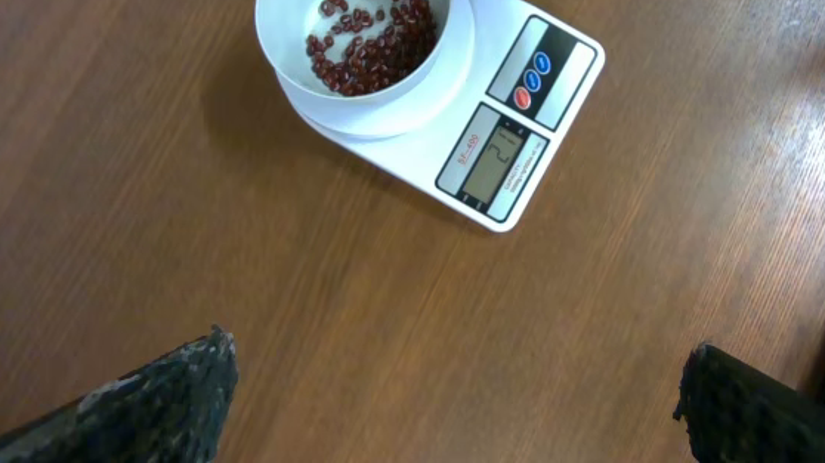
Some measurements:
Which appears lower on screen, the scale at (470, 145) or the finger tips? the finger tips
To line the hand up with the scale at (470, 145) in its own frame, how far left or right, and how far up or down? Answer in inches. right by 0.1 inches; down by 1.7 inches
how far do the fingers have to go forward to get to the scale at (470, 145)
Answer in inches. roughly 9.6 inches
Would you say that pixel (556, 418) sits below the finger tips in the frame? yes
